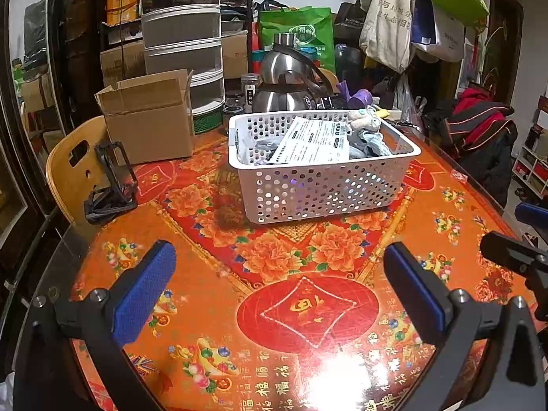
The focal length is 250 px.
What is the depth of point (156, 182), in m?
0.485
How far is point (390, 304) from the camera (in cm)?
26.3
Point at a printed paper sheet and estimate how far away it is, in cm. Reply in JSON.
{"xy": [314, 146], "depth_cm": 39.6}
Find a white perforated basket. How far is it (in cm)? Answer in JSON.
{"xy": [326, 190], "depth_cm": 35.0}
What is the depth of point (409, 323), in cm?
23.5
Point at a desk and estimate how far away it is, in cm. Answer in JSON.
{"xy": [438, 206], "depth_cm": 42.1}
